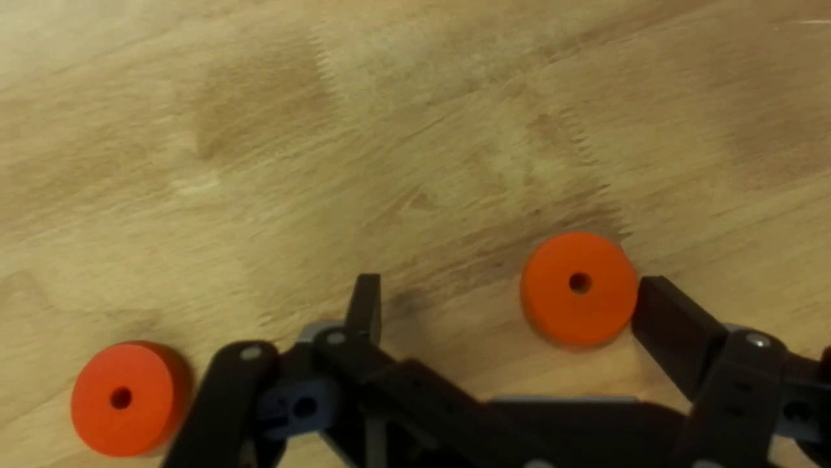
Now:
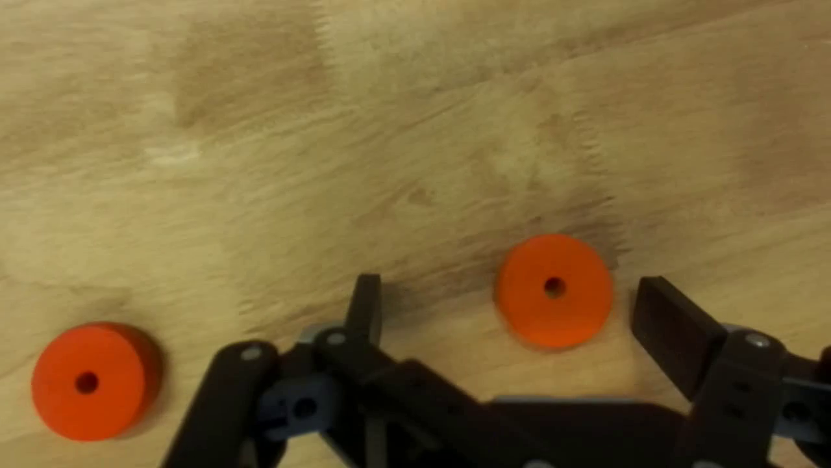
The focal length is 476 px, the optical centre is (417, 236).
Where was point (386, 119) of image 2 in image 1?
[385, 134]
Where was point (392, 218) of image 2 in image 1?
[397, 223]
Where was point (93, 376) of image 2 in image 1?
[127, 391]
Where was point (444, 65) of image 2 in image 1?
[435, 82]
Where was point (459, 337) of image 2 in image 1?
[471, 331]
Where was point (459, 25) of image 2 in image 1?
[446, 46]
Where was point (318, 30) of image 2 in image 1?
[319, 63]
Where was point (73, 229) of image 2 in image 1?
[108, 259]
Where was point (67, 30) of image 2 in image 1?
[102, 88]
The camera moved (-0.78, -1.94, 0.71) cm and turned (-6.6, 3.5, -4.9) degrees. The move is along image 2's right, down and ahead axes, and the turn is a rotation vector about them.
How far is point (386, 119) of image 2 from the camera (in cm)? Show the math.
Same point in image 1: (385, 134)
Lens distortion: small
With the camera's turn undone = (385, 134) rotated by (6.6, -3.5, 4.9) degrees = (366, 70)
Shift in y = 70 - 119 = -49 px
Pixels from centre = 70 - 236 = -166 px
Depth = (focal length · move down - pixels from centre · move ahead) / shift = (476 · (-1.94) - (-166) · 0.71) / (-49) = (-923.44 - (-117.86)) / (-49) = -805.58 / (-49) = 16.4 cm
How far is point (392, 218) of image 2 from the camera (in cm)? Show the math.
Same point in image 1: (397, 223)
Lens distortion: small
With the camera's turn undone = (397, 223) rotated by (6.6, -3.5, 4.9) degrees = (371, 165)
Shift in y = 165 - 218 = -53 px
Pixels from centre = 165 - 236 = -71 px
Depth = (focal length · move down - pixels from centre · move ahead) / shift = (476 · (-1.94) - (-71) · 0.71) / (-53) = (-923.44 - (-50.41)) / (-53) = -873.03 / (-53) = 16.5 cm
